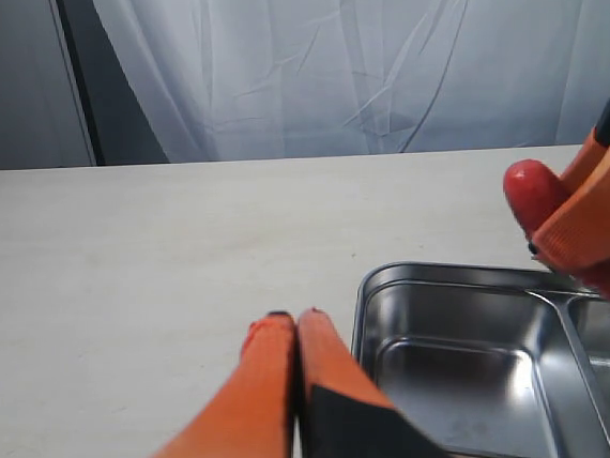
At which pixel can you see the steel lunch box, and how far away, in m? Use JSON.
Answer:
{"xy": [462, 373], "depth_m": 0.378}

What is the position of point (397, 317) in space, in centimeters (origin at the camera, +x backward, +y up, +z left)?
(-39.1, -6.5, -6.8)

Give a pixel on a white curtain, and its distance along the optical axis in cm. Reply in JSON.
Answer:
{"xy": [355, 64], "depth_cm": 72.4}

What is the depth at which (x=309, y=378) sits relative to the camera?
0.292 ft

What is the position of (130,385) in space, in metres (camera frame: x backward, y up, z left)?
(-0.373, -0.110, 0.123)

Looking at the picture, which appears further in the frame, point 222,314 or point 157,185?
point 157,185

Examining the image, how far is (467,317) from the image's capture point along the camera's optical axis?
0.39 m

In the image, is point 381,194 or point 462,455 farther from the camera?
point 381,194

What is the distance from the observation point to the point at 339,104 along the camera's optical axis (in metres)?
0.75

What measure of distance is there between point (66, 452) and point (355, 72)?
578 millimetres

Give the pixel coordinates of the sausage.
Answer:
(532, 187)

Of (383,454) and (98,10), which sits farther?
(98,10)

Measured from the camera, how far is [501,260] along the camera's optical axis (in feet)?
1.61

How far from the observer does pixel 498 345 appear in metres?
0.39

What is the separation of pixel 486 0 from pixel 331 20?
7.96 inches

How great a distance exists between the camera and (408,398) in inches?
14.13

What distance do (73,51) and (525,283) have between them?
903 mm

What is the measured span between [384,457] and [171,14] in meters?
0.72

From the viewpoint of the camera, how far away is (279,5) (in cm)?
68.0

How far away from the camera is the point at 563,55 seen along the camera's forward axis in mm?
729
